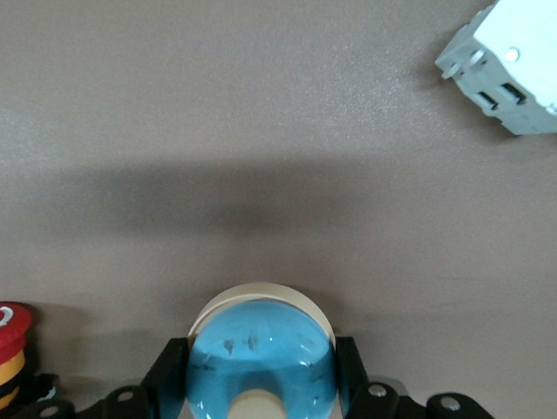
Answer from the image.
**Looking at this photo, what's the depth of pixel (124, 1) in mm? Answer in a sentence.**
Judging by eye, pixel (124, 1) is 144 millimeters from the camera.

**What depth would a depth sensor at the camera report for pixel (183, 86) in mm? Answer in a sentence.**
The camera sees pixel (183, 86) at a depth of 147 millimeters.

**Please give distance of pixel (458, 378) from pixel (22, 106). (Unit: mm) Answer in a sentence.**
A string stretched from pixel (458, 378) to pixel (22, 106) would measure 211 millimeters.

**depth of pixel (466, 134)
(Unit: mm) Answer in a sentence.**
In this image, the depth of pixel (466, 134) is roughly 142 millimeters.

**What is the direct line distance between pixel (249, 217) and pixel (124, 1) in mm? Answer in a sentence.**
A straight line from pixel (249, 217) to pixel (124, 1) would be 94 millimeters long.

